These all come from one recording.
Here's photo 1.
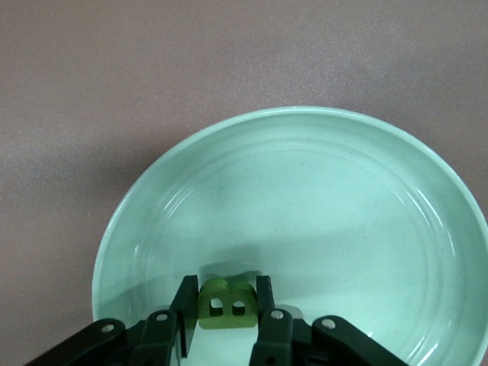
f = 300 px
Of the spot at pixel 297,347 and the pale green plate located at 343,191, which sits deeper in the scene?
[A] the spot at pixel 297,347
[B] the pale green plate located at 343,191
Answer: [B]
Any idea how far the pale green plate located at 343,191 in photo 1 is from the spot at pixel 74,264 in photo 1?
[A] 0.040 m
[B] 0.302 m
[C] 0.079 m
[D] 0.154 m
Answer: [D]
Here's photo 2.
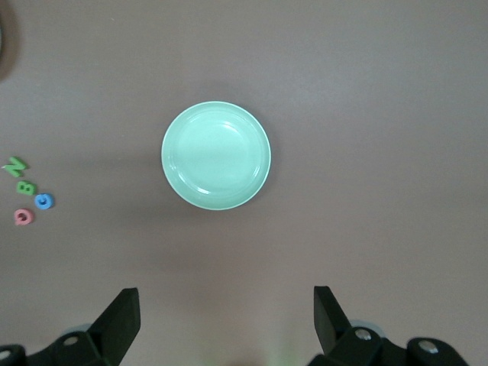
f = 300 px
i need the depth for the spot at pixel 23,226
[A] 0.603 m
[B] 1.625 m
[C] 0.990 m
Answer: [A]
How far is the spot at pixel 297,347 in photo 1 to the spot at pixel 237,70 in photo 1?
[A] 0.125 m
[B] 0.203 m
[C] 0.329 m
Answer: [A]
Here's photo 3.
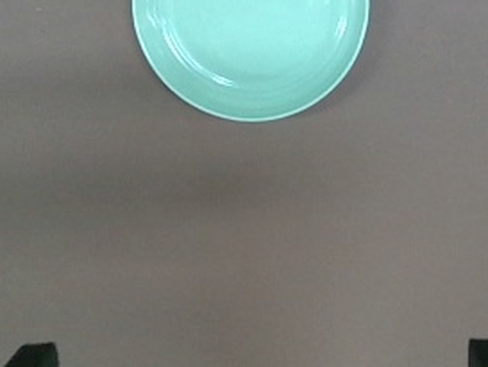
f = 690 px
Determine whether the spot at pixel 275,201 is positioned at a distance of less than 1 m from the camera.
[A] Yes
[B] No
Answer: [A]
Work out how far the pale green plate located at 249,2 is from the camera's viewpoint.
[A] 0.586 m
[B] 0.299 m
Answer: [A]
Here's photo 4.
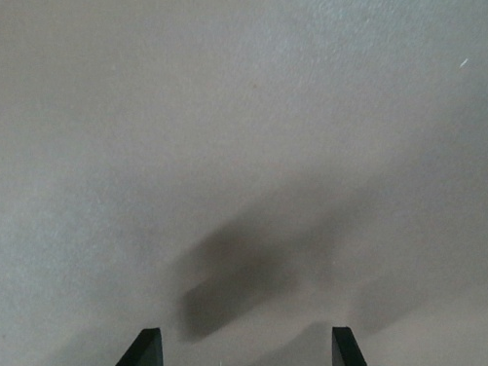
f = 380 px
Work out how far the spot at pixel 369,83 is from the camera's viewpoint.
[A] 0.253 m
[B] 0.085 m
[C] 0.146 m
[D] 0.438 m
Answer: [C]
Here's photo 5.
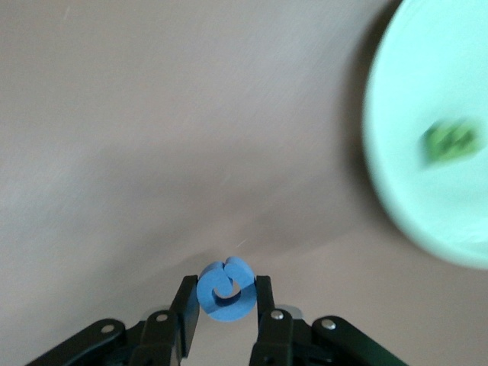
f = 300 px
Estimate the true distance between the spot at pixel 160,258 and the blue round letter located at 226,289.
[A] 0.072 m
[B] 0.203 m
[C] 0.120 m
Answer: [A]
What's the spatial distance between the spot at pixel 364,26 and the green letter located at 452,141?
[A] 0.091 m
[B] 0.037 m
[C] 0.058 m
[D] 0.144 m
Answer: [A]
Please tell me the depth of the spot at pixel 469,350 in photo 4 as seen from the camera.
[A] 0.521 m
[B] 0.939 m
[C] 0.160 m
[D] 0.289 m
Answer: [C]
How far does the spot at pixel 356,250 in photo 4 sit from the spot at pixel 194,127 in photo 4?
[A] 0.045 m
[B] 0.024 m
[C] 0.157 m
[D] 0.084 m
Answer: [D]
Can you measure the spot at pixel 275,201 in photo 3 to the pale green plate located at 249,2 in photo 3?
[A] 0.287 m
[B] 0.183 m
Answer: [B]
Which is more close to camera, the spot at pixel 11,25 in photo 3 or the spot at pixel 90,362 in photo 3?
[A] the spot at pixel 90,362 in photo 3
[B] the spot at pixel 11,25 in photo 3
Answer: [B]
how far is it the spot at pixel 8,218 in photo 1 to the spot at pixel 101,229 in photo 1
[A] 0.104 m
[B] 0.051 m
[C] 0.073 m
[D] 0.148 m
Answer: [B]
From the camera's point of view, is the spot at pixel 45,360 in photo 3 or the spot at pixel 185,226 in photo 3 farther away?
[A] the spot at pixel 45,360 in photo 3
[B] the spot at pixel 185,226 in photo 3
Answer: [B]
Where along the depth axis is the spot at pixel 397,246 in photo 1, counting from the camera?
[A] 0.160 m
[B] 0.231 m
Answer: [A]
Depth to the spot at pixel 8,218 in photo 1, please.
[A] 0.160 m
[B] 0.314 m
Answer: [A]
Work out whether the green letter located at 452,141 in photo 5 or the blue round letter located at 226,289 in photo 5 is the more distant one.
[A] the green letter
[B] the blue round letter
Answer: [A]
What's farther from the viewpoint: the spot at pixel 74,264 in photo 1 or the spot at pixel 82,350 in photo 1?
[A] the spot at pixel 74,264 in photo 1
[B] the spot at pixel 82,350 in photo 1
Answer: [A]
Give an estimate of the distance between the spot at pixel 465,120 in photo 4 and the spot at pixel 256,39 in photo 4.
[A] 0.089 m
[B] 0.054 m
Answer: [A]
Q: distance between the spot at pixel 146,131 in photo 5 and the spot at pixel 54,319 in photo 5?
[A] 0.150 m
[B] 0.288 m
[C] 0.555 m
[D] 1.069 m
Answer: [A]
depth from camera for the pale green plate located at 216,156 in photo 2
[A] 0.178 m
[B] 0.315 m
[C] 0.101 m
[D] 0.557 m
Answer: [D]
